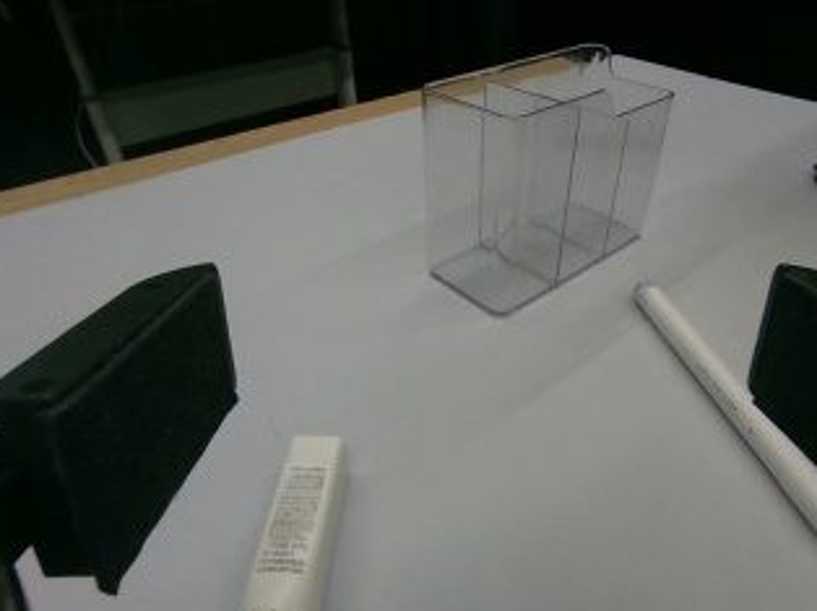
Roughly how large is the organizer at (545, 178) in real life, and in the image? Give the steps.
Physical size: about 12.8 cm
Edges: (546, 56), (553, 290)
Apparent size = sqrt((553 - 546)^2 + (290 - 56)^2) = 234 px
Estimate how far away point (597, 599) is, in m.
0.17
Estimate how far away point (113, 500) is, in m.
0.07
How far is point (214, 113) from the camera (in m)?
1.69
